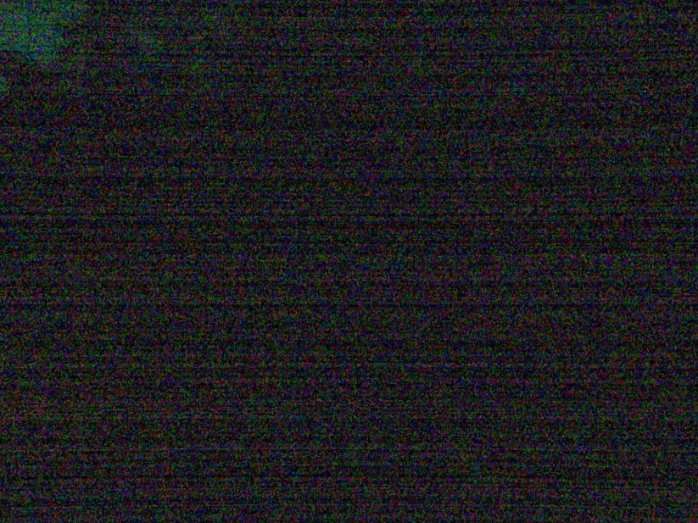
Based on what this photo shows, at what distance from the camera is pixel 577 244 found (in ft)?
58.3

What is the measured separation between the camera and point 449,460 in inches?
346

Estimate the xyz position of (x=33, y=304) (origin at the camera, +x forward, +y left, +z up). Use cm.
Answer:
(2413, 919, -121)

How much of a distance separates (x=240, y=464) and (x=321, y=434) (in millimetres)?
2517

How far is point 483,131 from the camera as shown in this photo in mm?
31665

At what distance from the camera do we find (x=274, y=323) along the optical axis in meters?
18.4

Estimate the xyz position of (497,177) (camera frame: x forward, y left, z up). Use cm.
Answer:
(2214, -390, 212)

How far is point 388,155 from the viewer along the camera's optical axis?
45.7 metres

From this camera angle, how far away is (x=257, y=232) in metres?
23.2

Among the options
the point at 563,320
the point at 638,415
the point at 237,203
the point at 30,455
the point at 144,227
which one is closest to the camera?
the point at 30,455

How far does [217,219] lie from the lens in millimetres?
26158

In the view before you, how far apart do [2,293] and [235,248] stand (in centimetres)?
843

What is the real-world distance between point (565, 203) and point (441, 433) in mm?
9651

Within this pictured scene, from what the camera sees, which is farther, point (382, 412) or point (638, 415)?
point (382, 412)

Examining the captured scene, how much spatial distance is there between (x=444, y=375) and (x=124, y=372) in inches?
285

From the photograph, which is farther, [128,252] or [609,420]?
[128,252]

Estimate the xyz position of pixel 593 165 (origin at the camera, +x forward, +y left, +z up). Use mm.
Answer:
(22140, -6412, 2401)

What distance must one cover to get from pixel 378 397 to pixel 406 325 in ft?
11.1

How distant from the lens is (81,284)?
77.7ft

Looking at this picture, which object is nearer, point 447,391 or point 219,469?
point 219,469

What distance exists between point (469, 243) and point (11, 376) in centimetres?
1048

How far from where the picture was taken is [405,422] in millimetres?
11854

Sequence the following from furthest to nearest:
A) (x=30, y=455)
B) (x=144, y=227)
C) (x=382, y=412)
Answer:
1. (x=144, y=227)
2. (x=382, y=412)
3. (x=30, y=455)
